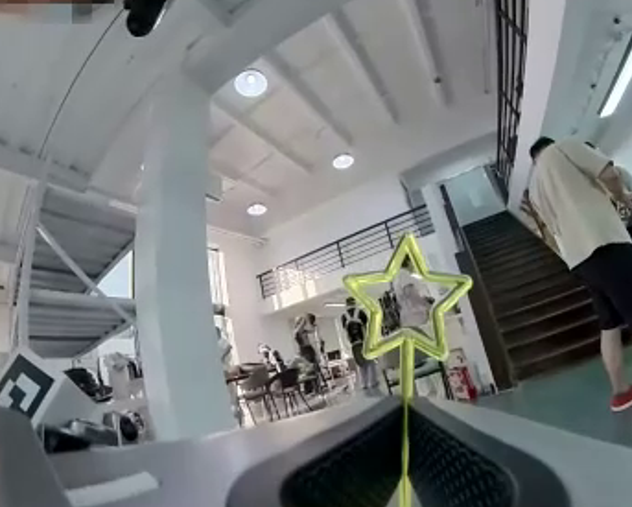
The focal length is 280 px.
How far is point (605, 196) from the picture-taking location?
78.6 centimetres

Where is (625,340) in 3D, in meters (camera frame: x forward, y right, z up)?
(1.304, 2.471, -0.745)

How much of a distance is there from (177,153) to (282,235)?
23.652ft

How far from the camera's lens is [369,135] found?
732.5cm

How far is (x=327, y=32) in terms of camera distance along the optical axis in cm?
453.1

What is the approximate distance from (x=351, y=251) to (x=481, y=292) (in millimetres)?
5162

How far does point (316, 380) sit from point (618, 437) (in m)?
4.418

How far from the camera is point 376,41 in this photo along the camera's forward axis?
4765 mm

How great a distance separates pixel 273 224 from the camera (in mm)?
8870

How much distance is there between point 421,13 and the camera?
13.529ft

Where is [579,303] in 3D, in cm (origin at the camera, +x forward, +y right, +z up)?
(190.8, 254.2, -50.4)

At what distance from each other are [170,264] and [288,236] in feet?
23.923

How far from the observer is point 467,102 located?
6130 millimetres

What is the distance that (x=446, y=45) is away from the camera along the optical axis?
4.696 meters

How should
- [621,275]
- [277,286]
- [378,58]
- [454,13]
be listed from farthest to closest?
[277,286] > [378,58] > [454,13] > [621,275]

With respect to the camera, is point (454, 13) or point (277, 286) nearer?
point (454, 13)

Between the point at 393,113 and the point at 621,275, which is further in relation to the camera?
the point at 393,113

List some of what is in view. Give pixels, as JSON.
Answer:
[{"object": "thin yellow star stick", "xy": [408, 297]}]
